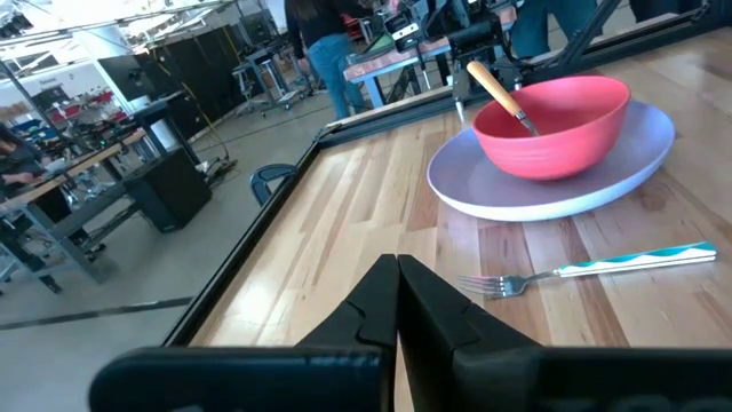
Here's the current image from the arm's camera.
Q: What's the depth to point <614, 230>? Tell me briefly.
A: Looks like 0.32 metres.
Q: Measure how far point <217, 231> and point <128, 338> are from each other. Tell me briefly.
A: Roughly 0.95 metres.
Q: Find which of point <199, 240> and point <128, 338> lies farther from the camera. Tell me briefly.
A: Point <199, 240> is farther.
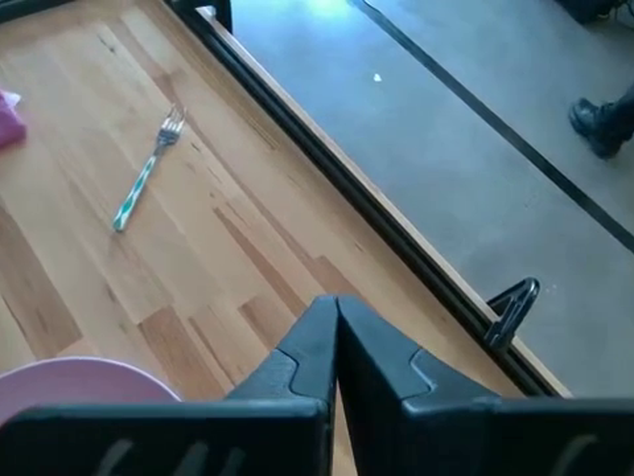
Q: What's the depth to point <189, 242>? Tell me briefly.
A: Looks like 0.47 metres.
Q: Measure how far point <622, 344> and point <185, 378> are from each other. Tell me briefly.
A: Roughly 1.52 metres.
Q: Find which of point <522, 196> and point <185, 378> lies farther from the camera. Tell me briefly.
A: Point <522, 196> is farther.
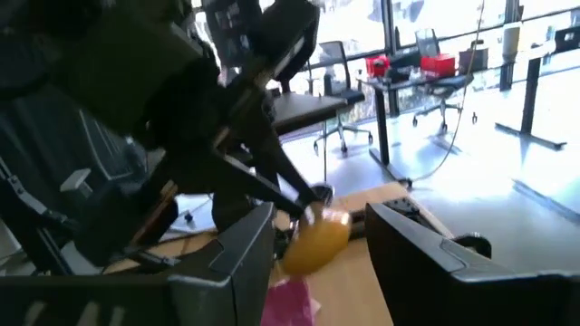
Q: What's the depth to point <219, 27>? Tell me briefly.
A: Looks like 1.25 metres.
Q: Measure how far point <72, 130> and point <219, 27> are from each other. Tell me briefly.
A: Roughly 1.55 metres.
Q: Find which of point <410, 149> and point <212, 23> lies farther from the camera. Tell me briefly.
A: Point <410, 149> is farther.
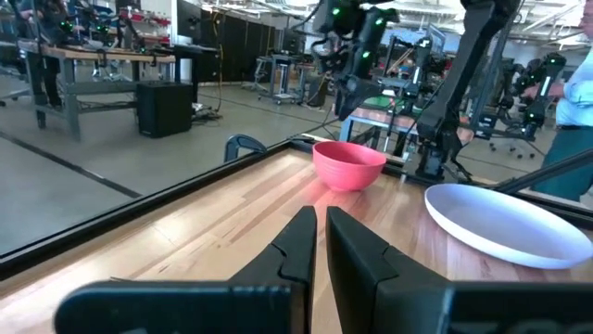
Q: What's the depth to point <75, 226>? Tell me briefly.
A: Looks like 0.36 metres.
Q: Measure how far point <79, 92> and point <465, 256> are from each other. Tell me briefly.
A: Roughly 3.27 metres.
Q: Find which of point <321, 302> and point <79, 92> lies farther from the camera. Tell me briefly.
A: Point <79, 92> is farther.
